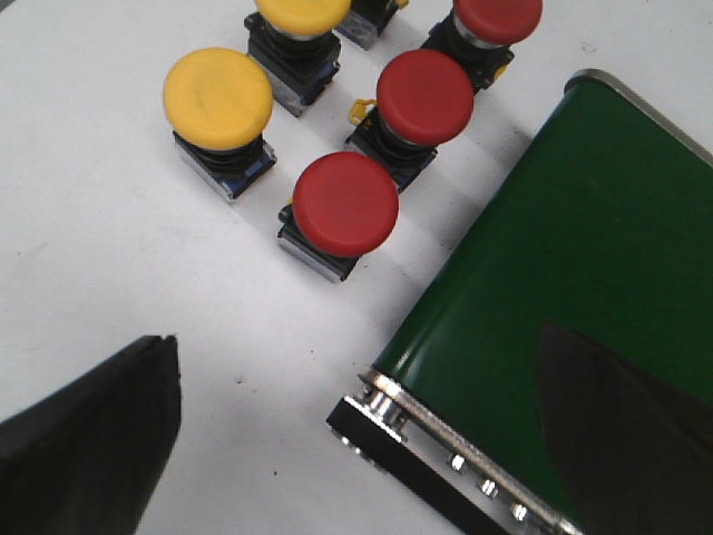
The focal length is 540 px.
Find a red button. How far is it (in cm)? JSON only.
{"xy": [345, 201], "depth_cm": 19.2}
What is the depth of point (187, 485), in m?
0.234
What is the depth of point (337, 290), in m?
0.262
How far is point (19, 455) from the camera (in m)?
0.061
